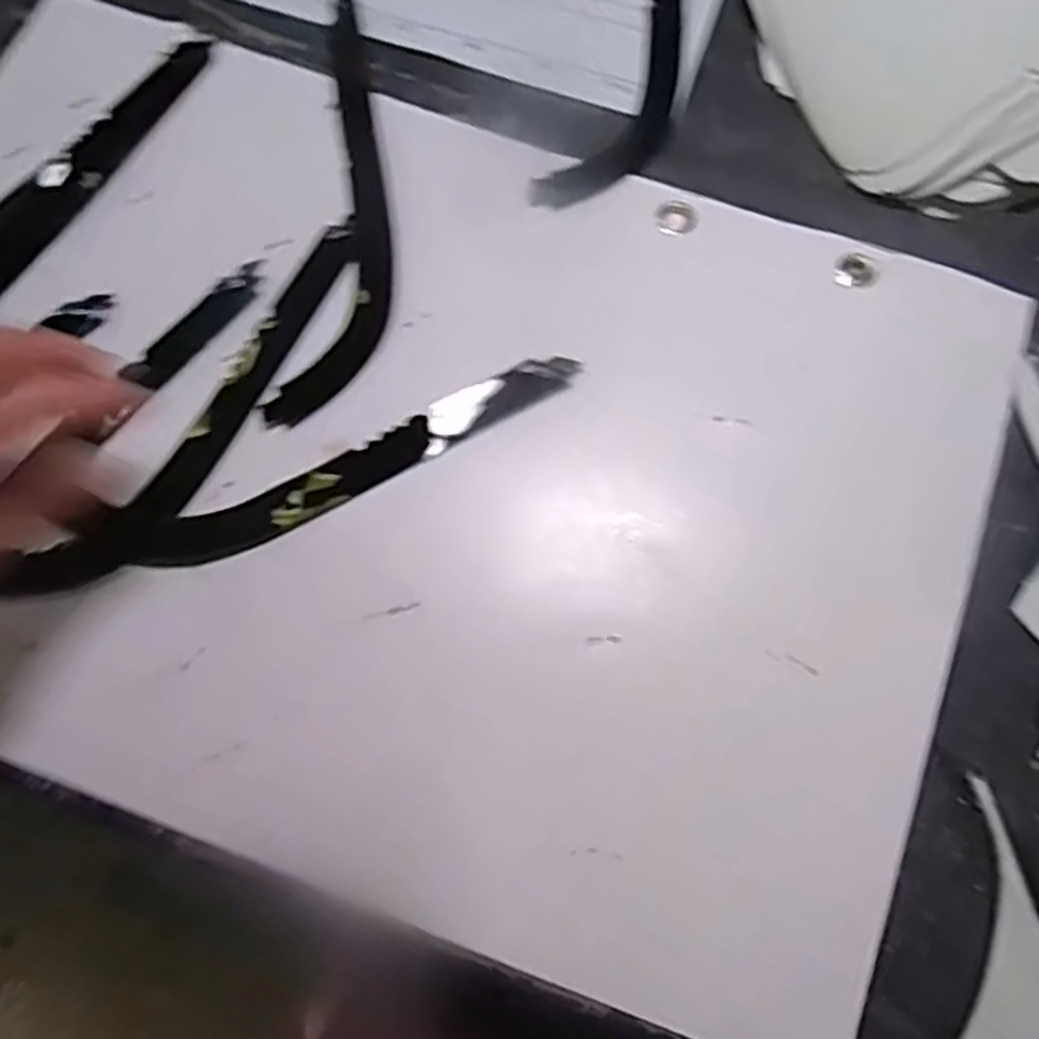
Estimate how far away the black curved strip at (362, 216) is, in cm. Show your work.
Opposite edges: (352, 0), (277, 427)
True span ≈ 19.0 cm
Span in pixels = √((352 - 277)² + (427 - 0)²) = 434 px
Focal length ≈ 810 px
Distance = focal length · true span / span in pixels = 810 · 19.0 / 434 = 35.5 cm
